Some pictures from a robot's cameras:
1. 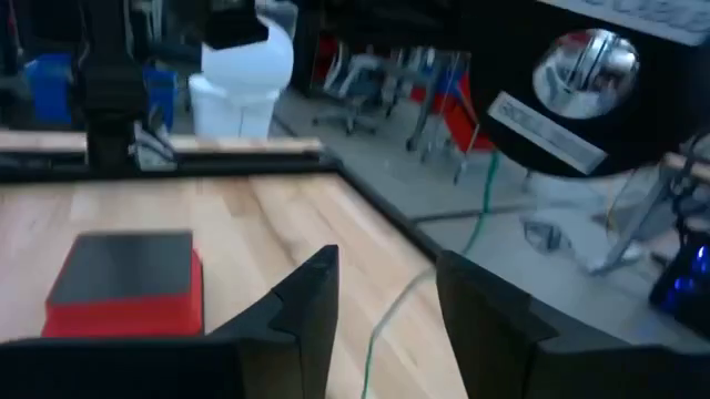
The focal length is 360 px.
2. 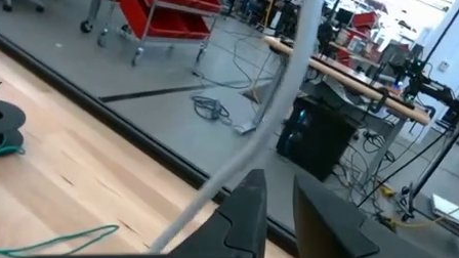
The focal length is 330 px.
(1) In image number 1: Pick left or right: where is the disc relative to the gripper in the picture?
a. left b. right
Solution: b.
